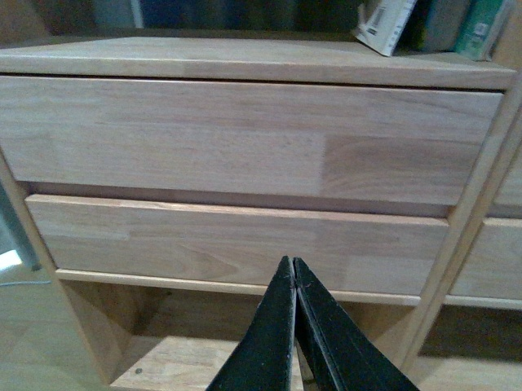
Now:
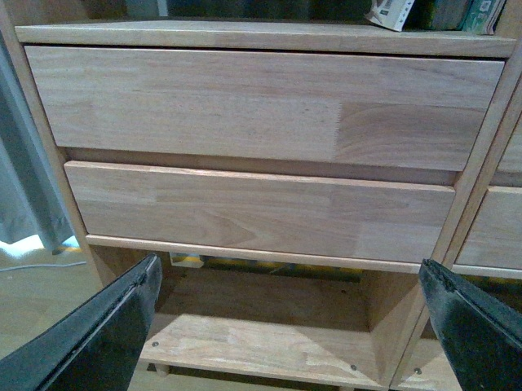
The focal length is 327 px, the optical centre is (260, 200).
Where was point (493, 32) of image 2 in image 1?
[490, 59]
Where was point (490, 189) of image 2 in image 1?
[486, 222]
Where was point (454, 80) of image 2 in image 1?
[448, 112]
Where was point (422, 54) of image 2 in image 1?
[414, 85]
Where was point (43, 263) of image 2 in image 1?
[22, 280]
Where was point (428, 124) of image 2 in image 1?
[420, 158]
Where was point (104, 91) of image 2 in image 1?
[64, 124]
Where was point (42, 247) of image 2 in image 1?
[20, 262]
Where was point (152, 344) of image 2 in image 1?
[136, 371]
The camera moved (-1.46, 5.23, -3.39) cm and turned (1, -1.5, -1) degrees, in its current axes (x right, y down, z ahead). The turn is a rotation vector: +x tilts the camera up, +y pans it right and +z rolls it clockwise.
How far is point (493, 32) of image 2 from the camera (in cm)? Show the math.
In image 1: (490, 59)
Lens distortion: small
With the camera's turn undone = (490, 59) rotated by (-1, 1.5, 1) degrees = (504, 67)
Shift in y = 67 − 32 = 35 px
Pixels from centre = 67 − 200 = -133 px
Depth = (focal length × move down − pixels from centre × move ahead) ÷ shift = (327 × 5.23 − (-133) × (-3.39)) ÷ 35 = (1710.21 − 450.87) ÷ 35 = 1259.34 ÷ 35 = 36.0 cm
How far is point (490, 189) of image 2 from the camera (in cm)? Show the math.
In image 1: (486, 222)
Lens distortion: small
With the camera's turn undone = (486, 222) rotated by (-1, 1.5, 1) degrees = (499, 232)
Shift in y = 232 − 189 = 43 px
Pixels from centre = 232 − 200 = 32 px
Depth = (focal length × move down − pixels from centre × move ahead) ÷ shift = (327 × 5.23 − 32 × (-3.39)) ÷ 43 = (1710.21 − (-108.48)) ÷ 43 = 1818.69 ÷ 43 = 42.3 cm
